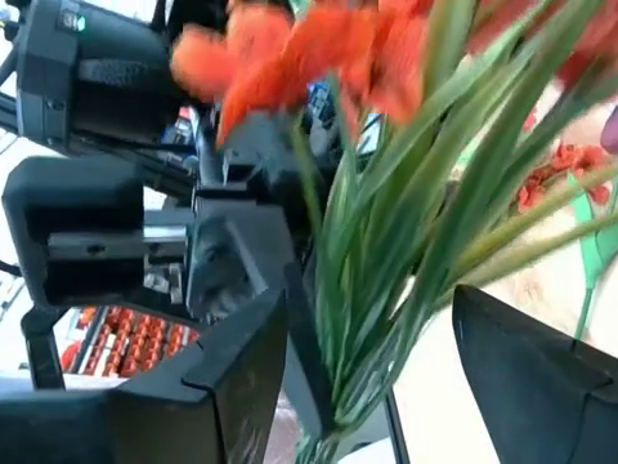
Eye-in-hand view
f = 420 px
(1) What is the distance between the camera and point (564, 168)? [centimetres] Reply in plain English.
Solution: I'd estimate 37.6cm.
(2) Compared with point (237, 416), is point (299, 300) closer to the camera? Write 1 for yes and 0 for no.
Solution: 0
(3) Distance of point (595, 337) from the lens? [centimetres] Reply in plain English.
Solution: 31.0cm, roughly.
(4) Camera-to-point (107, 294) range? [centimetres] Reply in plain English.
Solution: Depth: 16.9cm.
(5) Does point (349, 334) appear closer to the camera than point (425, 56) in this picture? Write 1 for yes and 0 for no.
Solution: 0
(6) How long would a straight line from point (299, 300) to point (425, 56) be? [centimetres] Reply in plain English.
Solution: Around 7.7cm.
